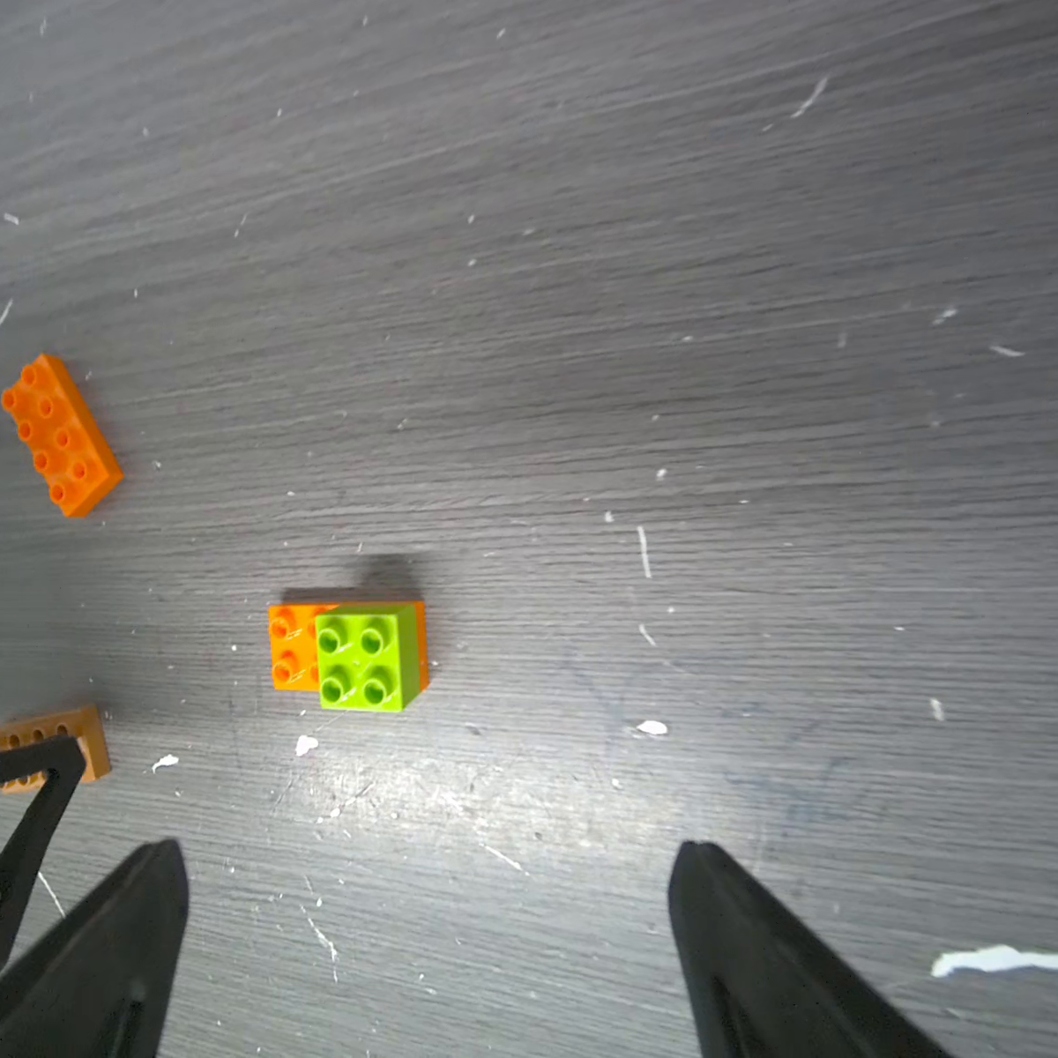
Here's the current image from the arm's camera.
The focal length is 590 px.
For a 60 mm opening, is the green square brick at [367, 637] narrow enough?
yep
Determine the length of the orange oblong brick at [61, 435]. [millimetres] Number only.
68
Looking at this photo, is the green square brick at [367, 637] or the orange oblong brick at [61, 435] farther from where the picture was taken?
orange oblong brick
Any idea how far the green square brick at [367, 637] is from the orange oblong brick at [61, 435] (millimetres)? Number only.
175
